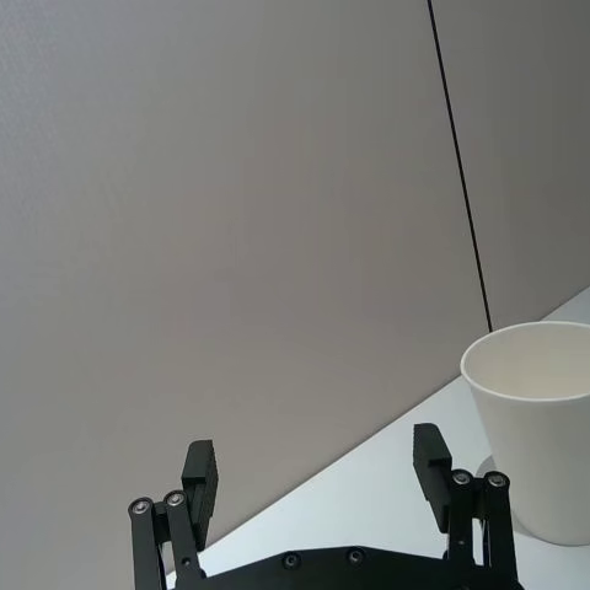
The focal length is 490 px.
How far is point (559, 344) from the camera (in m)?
0.303
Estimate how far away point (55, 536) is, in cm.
30.6
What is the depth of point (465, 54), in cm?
43.8
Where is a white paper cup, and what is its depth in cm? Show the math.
Pixel: (546, 380)
Edges: (533, 532), (550, 321)
Size in the image = sqrt((550 - 533)^2 + (532 - 321)^2) = 212 px
Physical size ≈ 13.0 cm
Depth = focal length * physical size / size in the image = 490 * 13.0 / 212 = 30.0 cm
